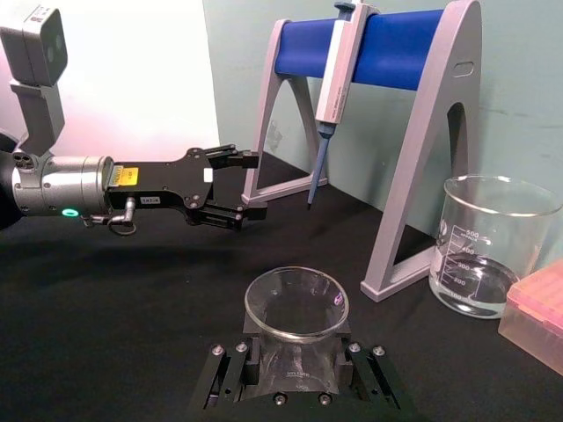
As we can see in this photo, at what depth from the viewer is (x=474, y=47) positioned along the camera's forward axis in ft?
0.95

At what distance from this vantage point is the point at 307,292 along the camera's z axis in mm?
165

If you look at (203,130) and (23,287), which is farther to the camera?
(203,130)

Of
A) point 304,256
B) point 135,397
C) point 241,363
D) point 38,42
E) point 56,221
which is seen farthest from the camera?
point 56,221

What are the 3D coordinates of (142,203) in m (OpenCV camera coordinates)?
(-0.129, -0.007, 0.327)

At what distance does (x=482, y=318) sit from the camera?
0.33 meters

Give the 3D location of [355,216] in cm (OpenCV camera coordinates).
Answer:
(11.5, 0.8, 52.4)

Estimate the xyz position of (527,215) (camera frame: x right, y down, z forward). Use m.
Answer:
(0.198, 0.004, 0.274)

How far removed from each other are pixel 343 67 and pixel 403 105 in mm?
140

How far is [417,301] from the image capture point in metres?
0.36

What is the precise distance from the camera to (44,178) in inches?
11.77

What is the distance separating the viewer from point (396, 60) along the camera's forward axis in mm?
328

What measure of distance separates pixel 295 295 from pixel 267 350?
0.03m

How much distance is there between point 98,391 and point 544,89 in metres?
0.47

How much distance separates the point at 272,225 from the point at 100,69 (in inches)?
27.79

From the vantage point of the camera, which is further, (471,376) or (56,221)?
(56,221)

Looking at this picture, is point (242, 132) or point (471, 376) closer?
point (471, 376)

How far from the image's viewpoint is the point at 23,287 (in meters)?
0.39

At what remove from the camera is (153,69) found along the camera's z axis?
0.94 metres

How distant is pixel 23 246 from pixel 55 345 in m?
0.23

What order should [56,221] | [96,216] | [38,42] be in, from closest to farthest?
[38,42], [96,216], [56,221]

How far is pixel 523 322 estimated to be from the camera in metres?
0.29

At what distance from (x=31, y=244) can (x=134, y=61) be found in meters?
0.62
